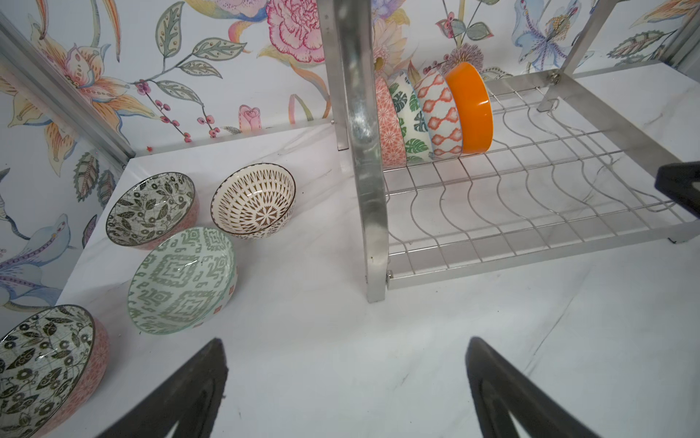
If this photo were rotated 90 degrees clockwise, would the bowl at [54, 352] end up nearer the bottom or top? Top
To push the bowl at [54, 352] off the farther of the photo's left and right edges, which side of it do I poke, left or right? Left
